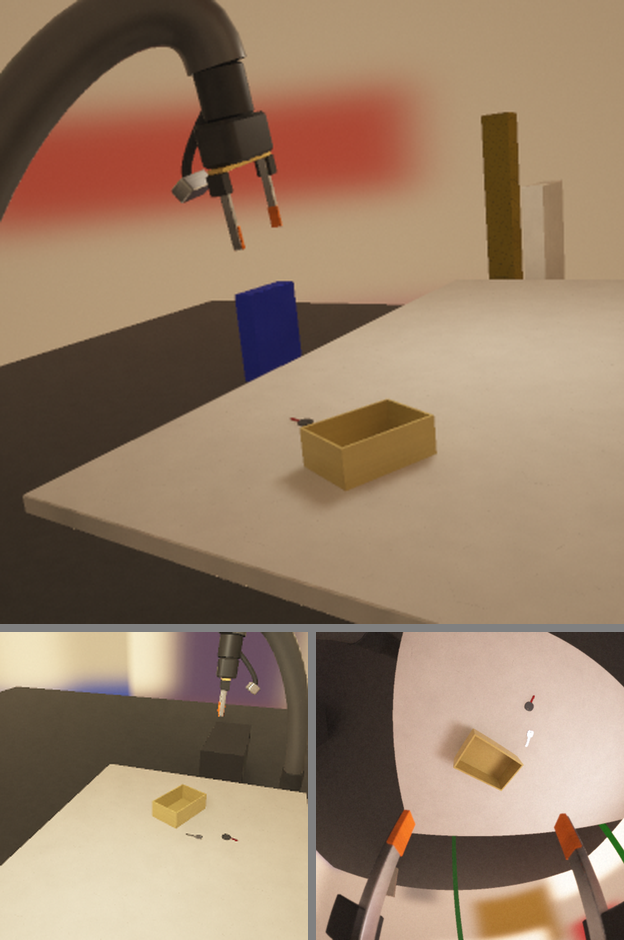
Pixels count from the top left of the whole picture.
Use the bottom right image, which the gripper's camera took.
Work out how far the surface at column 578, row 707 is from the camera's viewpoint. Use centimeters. 33.8
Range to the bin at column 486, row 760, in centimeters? 44.2
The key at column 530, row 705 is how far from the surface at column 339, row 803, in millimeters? 2372
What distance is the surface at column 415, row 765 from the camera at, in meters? 0.441
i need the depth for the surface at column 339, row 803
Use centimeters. 151.5
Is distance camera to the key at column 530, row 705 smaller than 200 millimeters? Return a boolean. false
